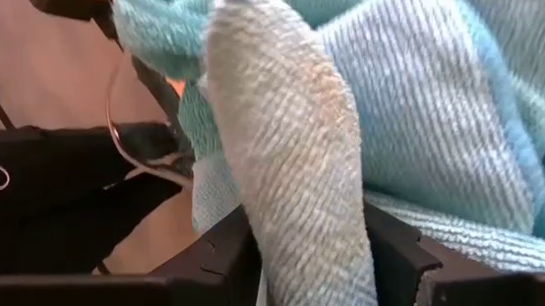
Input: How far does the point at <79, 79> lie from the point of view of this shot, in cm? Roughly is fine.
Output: 148
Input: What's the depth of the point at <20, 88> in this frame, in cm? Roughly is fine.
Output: 166
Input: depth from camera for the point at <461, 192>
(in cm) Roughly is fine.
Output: 9
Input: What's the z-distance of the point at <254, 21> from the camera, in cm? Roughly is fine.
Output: 7
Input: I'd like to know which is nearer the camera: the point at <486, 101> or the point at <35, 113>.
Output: point at <486, 101>
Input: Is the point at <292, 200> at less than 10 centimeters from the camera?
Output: Yes
